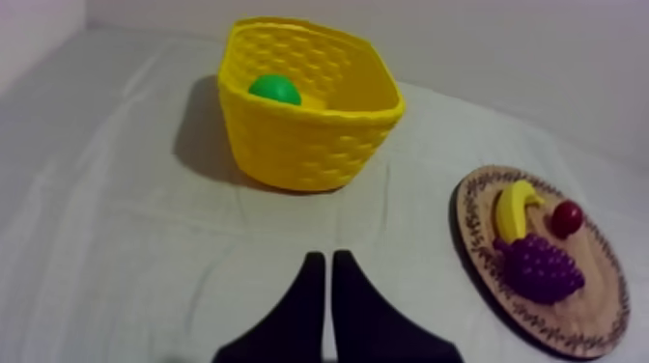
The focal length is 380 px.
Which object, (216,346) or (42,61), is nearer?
(216,346)

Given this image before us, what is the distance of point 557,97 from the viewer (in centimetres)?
70.0

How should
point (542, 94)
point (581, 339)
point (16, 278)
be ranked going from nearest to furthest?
point (16, 278), point (581, 339), point (542, 94)

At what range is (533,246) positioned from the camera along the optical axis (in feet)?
1.191

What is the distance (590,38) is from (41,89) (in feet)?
3.346

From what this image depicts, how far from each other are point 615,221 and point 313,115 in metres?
0.653

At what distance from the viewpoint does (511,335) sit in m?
0.333

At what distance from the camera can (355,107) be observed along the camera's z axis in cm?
49.6

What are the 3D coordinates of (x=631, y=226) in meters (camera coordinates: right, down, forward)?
(0.638, 0.087, 0.579)

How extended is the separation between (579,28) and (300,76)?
59.7 cm

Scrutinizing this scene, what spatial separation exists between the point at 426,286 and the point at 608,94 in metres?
0.736

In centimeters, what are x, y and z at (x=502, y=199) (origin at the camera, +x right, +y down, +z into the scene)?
(23.7, 2.0, 45.8)

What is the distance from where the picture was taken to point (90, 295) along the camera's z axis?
0.820ft

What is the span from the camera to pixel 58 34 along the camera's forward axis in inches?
19.96

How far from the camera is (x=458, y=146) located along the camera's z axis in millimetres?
584

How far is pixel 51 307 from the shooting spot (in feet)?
0.749

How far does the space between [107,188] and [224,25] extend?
409mm

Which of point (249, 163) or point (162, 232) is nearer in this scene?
point (162, 232)

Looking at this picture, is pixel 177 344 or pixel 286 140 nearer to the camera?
pixel 177 344

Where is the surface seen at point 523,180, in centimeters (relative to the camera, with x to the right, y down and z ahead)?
(32.3, -0.7, 54.4)

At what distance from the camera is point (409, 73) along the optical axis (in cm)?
68.7

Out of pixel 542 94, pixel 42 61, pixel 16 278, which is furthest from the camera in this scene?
pixel 542 94

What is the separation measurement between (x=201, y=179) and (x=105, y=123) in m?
0.162
